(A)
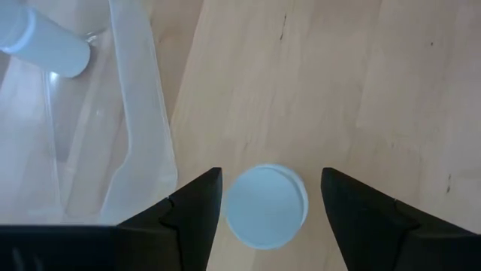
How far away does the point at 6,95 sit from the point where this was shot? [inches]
9.9

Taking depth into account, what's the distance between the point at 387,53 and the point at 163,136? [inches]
7.2

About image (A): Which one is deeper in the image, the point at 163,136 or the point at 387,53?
point at 163,136

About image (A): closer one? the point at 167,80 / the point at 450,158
point at 450,158

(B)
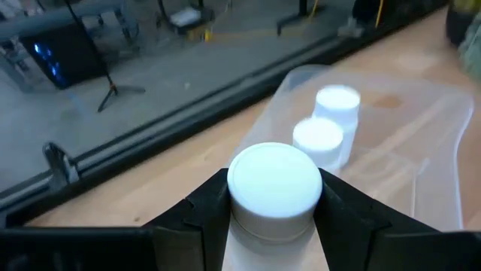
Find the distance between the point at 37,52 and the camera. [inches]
83.8

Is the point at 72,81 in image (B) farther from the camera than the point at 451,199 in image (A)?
Yes

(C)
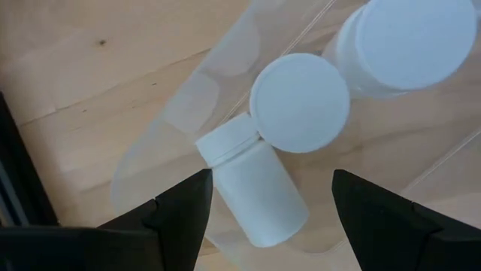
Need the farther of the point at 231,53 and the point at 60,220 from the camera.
point at 60,220

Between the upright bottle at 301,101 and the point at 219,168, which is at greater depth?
point at 219,168

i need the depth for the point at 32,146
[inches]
7.7

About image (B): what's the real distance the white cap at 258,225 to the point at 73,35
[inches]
106.8

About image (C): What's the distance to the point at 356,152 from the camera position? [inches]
6.3

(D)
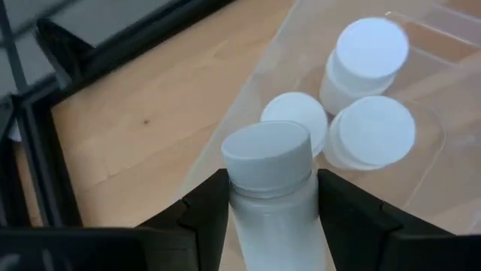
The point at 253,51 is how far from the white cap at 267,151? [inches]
6.0

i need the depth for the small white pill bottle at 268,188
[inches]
3.5

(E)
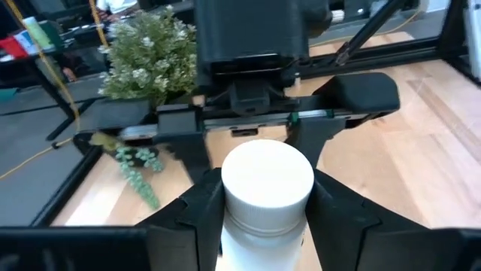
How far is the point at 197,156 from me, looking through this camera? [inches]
6.0

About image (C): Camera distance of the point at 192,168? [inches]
7.1

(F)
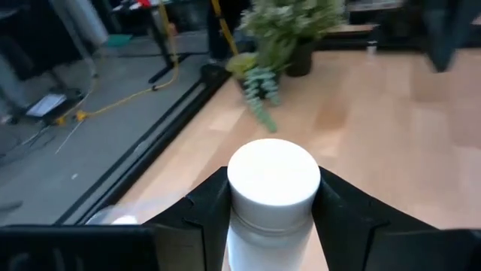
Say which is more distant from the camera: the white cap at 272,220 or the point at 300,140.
point at 300,140

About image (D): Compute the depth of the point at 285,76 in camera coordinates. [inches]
8.3

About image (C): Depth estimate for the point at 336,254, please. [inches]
6.9

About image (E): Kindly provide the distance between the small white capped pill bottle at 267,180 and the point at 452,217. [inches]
11.3

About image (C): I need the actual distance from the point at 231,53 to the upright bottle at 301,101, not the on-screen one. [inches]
3.3

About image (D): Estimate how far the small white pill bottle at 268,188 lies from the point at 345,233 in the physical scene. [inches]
1.2

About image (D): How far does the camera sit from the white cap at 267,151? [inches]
3.6

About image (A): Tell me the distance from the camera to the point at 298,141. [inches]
7.0

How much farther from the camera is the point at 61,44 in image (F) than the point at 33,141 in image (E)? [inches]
34.3

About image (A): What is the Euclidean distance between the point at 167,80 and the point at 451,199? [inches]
8.8

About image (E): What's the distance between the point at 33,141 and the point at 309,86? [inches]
119.7

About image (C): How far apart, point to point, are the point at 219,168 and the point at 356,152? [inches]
3.7

